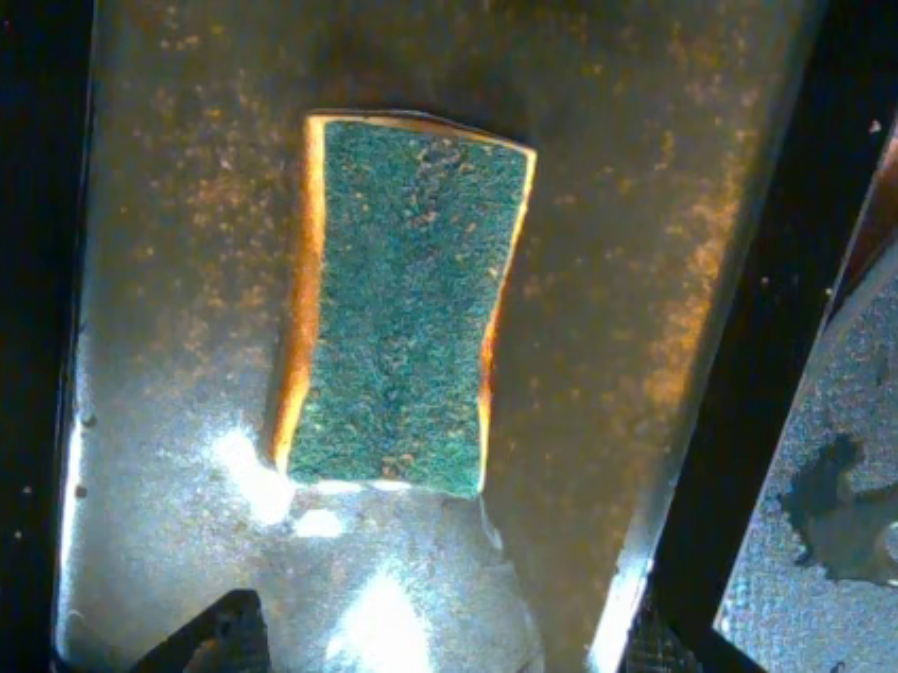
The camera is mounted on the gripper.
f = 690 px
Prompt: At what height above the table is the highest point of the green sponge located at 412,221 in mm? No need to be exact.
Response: 28

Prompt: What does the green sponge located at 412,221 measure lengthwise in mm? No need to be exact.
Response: 86

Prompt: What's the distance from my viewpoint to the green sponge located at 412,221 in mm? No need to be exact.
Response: 157

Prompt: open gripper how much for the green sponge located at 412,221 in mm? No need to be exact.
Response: 48

